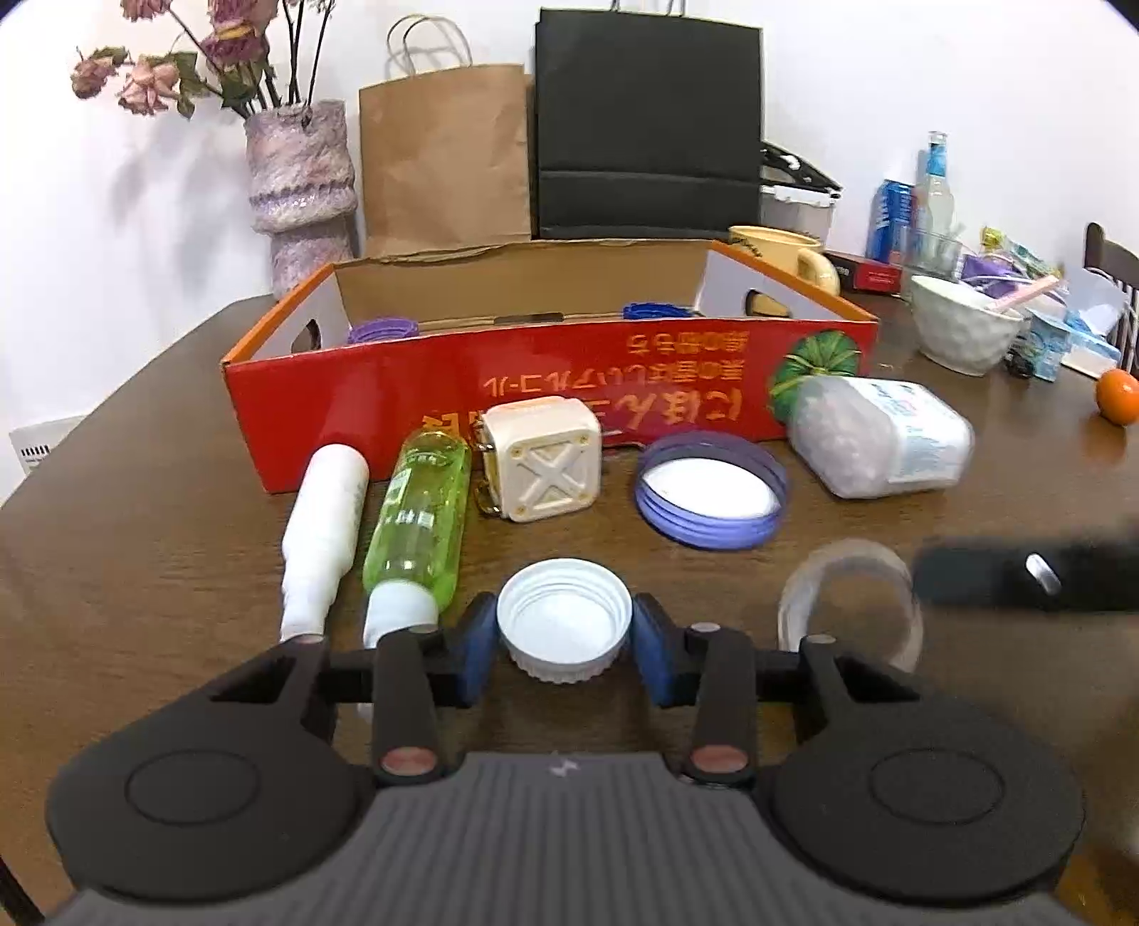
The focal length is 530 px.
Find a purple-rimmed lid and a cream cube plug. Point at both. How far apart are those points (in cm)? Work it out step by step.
Purple-rimmed lid: at (712, 492), depth ≈ 22.0 cm
Cream cube plug: at (545, 460), depth ≈ 20.3 cm
Offset across the image ≈ 7.1 cm
Depth offset = 22.0 - 20.3 = 1.7 cm
Distance = sqrt(offset across the image^2 + depth offset^2) = sqrt(7.1^2 + 1.7^2) = 7.3 cm
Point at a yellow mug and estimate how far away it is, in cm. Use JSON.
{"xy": [777, 250], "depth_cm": 43.2}
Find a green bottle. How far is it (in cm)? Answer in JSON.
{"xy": [421, 513], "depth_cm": 17.6}
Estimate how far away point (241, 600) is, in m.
0.176
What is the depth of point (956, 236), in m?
0.621
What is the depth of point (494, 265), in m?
0.400
